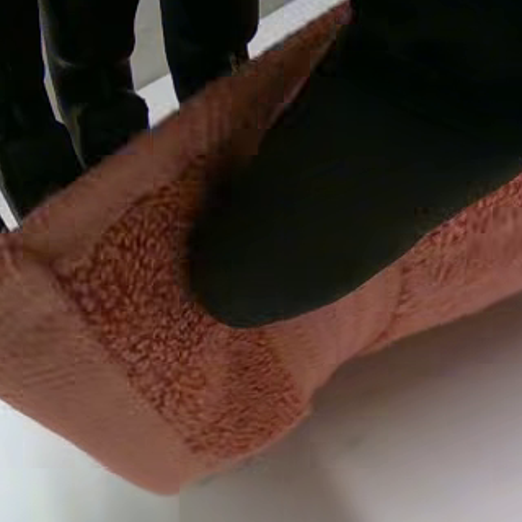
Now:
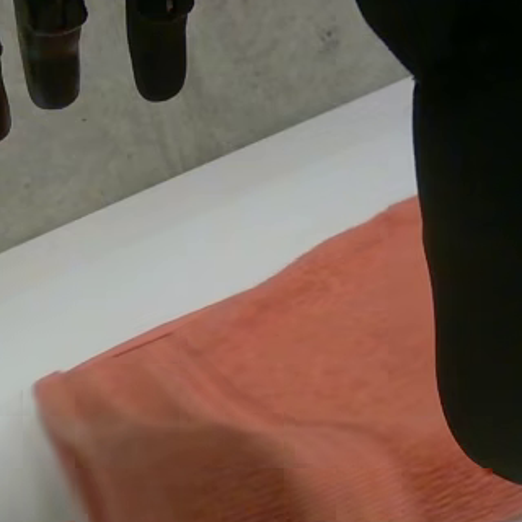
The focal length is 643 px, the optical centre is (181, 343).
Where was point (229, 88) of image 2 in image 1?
out of view
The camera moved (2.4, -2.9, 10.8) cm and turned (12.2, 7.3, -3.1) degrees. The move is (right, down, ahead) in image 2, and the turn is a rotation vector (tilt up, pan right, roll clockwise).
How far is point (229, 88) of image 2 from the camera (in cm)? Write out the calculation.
Match in image 1: out of view, so can't triangulate
Depth ≈ 67.6 cm
